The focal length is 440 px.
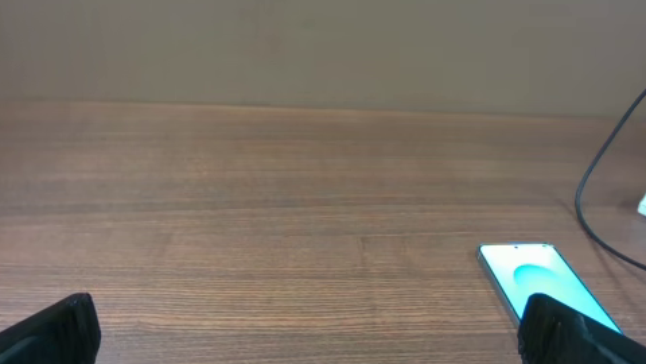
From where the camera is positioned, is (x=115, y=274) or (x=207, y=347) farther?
(x=115, y=274)

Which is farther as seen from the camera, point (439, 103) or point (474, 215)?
point (439, 103)

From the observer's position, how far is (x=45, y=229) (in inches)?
14.65

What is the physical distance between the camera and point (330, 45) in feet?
1.944

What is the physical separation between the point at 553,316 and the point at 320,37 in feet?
1.804

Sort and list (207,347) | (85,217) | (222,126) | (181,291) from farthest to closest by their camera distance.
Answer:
(222,126), (85,217), (181,291), (207,347)

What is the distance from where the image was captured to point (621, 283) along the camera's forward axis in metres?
0.367

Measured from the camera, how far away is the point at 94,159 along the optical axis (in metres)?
0.475

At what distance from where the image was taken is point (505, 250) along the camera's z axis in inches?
15.02

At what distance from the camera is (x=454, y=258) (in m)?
0.381

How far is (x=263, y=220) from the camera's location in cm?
40.6

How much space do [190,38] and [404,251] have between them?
40.1cm

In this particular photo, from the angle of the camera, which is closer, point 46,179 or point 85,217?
point 85,217

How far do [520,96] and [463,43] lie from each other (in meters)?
0.130

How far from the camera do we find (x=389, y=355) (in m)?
0.295

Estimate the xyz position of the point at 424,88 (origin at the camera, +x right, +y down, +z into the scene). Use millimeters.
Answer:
(149, -138, 638)

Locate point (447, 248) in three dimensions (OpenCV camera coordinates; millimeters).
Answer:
(110, 58, 391)

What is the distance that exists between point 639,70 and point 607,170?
9.00 inches

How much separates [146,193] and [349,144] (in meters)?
0.244

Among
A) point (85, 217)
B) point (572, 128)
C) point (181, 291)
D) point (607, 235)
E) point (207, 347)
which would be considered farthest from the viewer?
point (572, 128)

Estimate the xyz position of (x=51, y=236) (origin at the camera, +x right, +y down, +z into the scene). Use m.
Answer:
(-0.230, 0.046, 0.366)

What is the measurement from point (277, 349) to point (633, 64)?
0.665 meters

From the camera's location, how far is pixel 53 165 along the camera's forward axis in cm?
45.9
